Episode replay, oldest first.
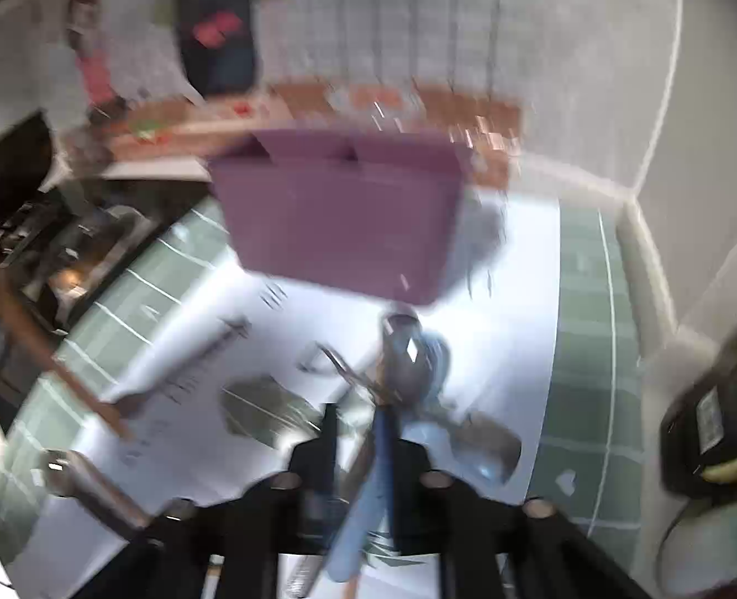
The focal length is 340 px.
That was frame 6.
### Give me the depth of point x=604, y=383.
About 7.4 inches

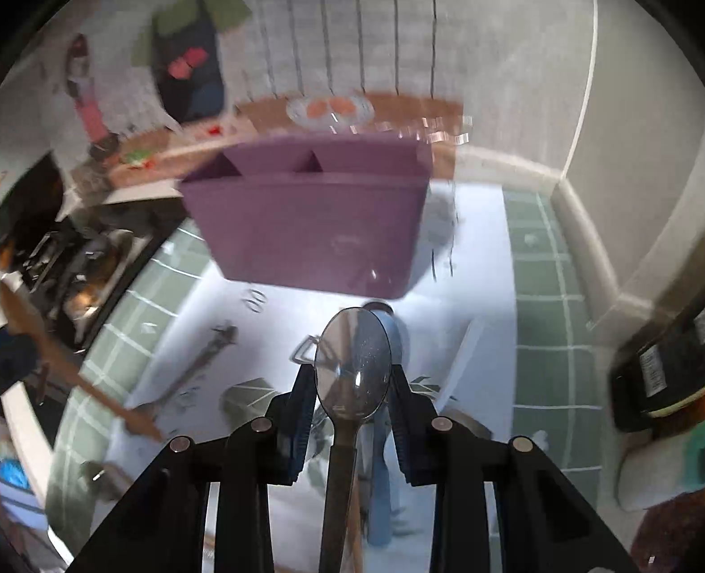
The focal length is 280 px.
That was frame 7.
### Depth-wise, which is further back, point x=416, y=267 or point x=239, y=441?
Point x=416, y=267

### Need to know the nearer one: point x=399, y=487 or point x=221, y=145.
Point x=399, y=487

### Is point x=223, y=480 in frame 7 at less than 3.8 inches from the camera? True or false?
True

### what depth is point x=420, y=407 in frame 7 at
About 3.4 inches

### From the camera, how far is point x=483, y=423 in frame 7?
About 6.1 inches

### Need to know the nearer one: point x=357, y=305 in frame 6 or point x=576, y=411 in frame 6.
Point x=576, y=411 in frame 6

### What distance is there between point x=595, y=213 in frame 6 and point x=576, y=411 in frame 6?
About 9.3 inches

